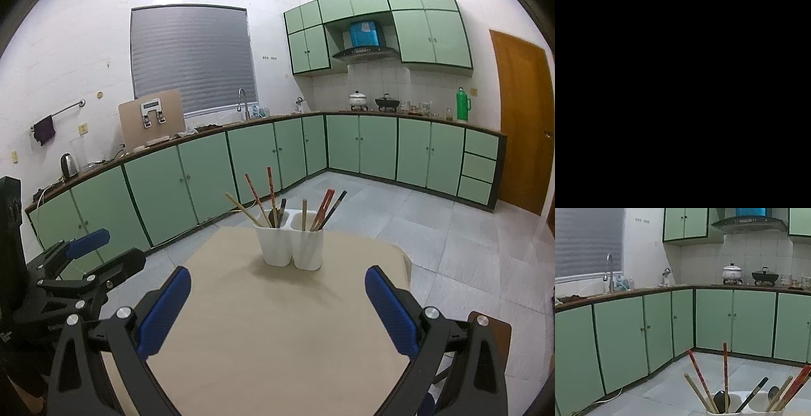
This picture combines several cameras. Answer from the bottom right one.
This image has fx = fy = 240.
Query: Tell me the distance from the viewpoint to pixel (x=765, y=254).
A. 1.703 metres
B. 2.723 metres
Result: B
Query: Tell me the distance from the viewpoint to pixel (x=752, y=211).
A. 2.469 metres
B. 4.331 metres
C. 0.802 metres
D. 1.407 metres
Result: A
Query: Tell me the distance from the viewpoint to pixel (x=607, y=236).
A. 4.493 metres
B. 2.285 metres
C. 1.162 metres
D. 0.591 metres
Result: B
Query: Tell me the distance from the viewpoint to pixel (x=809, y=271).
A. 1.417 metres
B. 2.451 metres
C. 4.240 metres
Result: B
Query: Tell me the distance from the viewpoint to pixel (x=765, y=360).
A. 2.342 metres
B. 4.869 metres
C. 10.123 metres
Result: A
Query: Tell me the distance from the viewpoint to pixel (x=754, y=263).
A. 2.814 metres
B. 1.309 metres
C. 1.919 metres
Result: A
